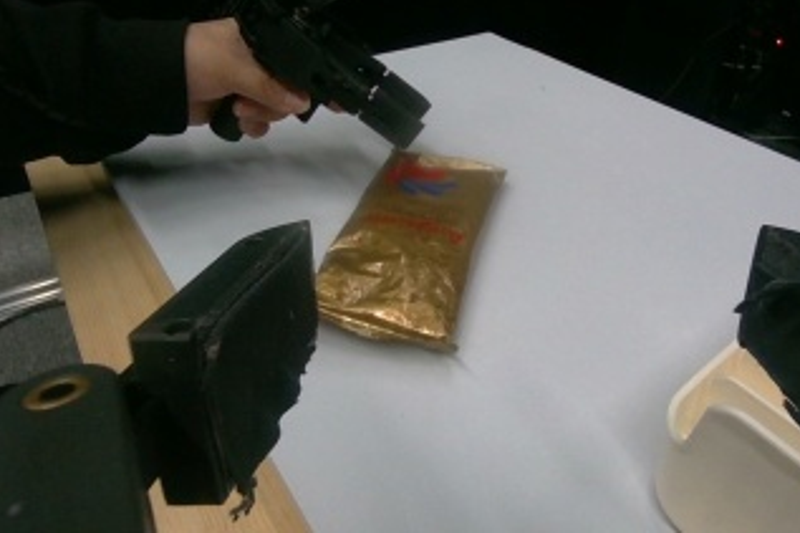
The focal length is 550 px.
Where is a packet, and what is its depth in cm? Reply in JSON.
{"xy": [389, 281], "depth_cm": 30.7}
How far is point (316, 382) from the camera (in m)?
0.277
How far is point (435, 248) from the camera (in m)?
0.329
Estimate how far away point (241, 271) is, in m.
0.073
